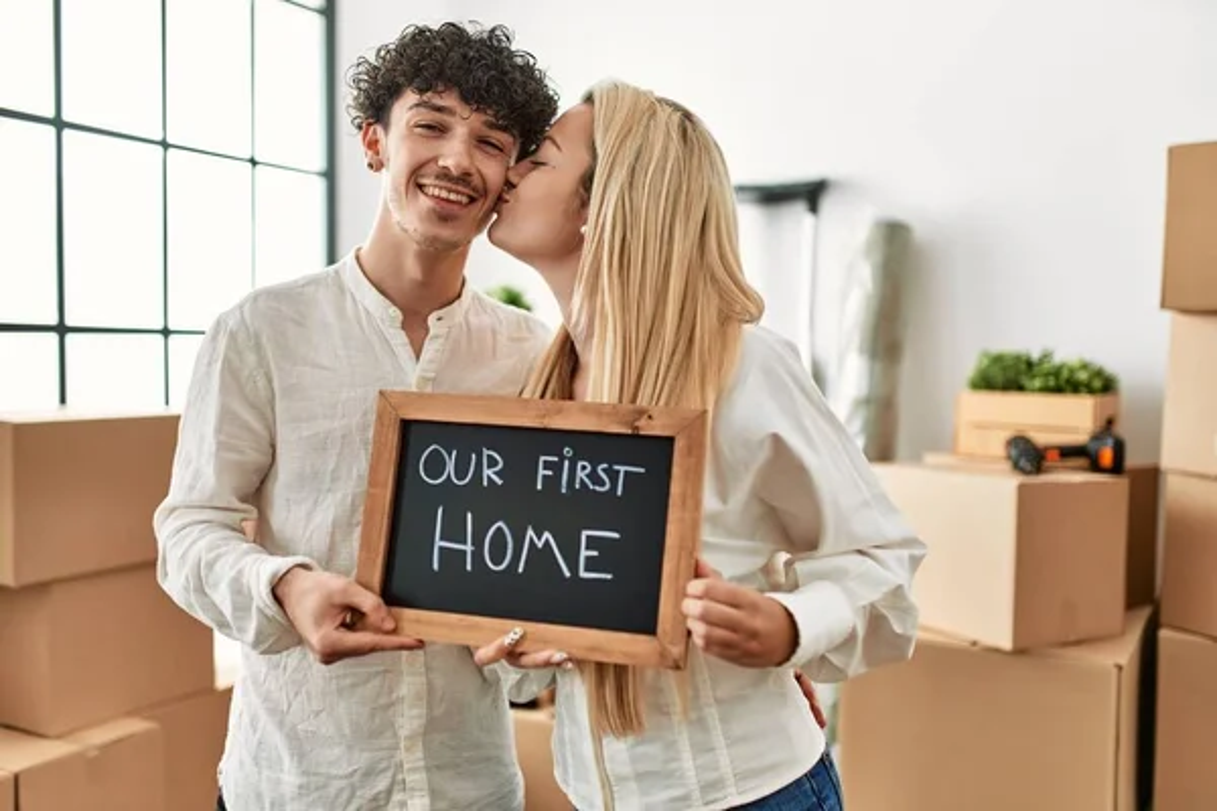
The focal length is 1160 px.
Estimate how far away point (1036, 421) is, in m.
2.418
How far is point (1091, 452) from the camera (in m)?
2.172
